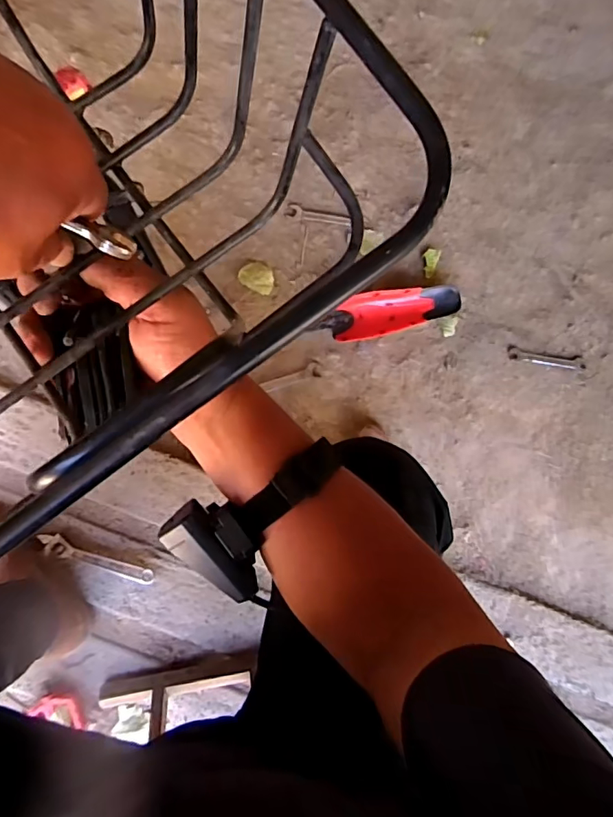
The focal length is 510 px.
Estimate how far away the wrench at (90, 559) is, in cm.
80.2
